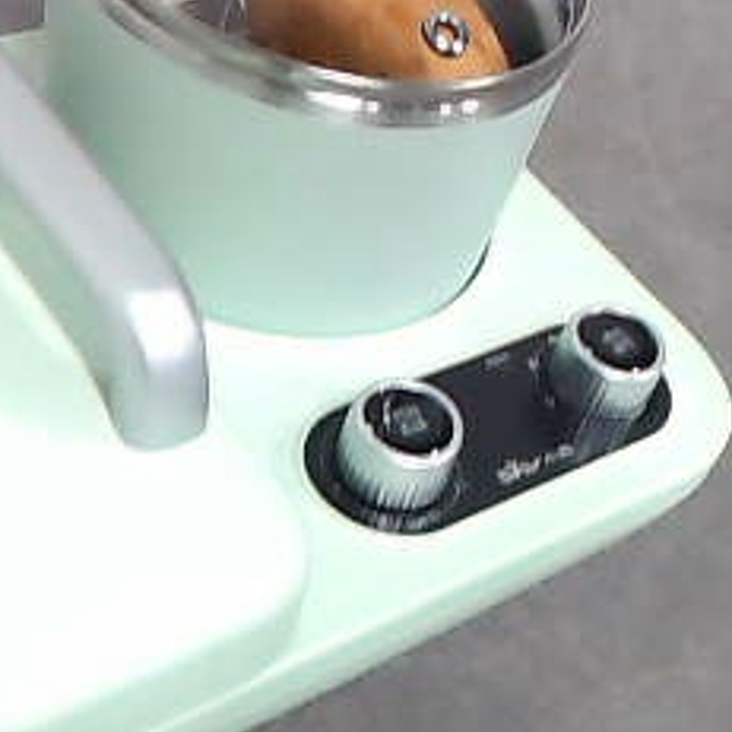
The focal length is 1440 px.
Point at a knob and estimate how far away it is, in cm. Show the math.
Location: (400, 432)
Edge pixels: (377, 508), (419, 382)
Span in pixels = sqrt((419 - 377)^2 + (508 - 382)^2) = 133 px
Actual span: about 3.9 cm
Depth = focal length * actual span / span in pixels = 1440 * 3.9 / 133 = 42.2 cm
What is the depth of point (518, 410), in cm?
43.6
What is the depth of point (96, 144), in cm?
40.9
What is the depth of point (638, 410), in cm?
44.5
